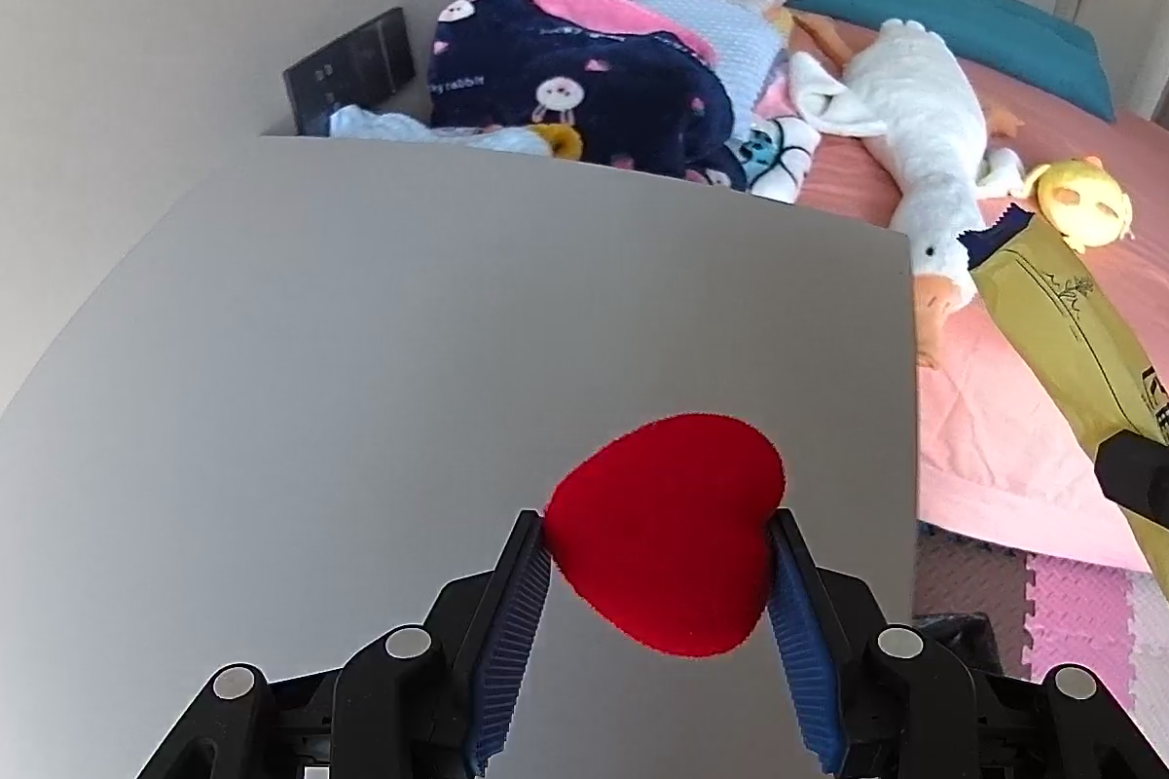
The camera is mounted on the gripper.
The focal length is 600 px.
**Question:** Could you estimate how far the yellow wrapper is from the camera?
**Answer:** 0.124 m

**Question:** How far back from the lens is the red heart-shaped plush?
**Answer:** 0.103 m

**Question:** Calculate the distance from the red heart-shaped plush near (657, 533) to the yellow wrapper near (1041, 295).
**Answer:** 0.108 m

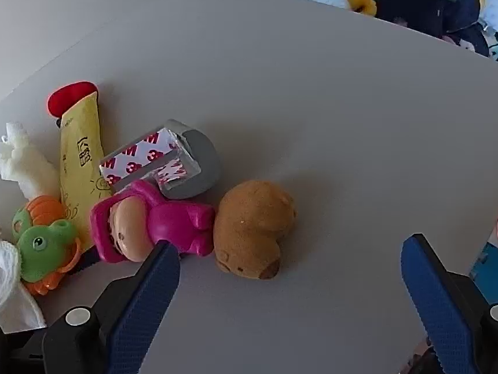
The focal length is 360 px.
**Question:** Could you estimate how far the pink doll is from the camera?
**Answer:** 0.151 m

**Question:** How far back from the lens is the brown plush toy?
**Answer:** 0.153 m

**Question:** Calculate the distance from the pink doll near (136, 217) to the brown plush toy near (255, 212).
**Answer:** 0.056 m

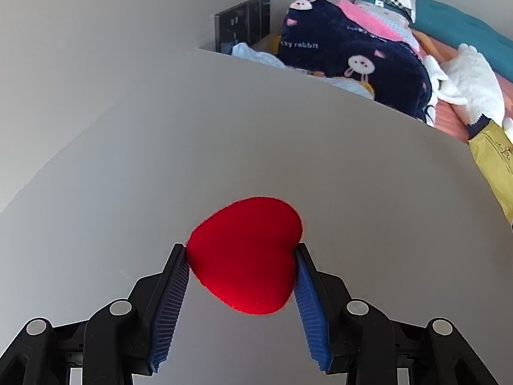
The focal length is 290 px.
**Question:** Could you estimate how far the red heart-shaped plush is from the camera?
**Answer:** 0.103 m

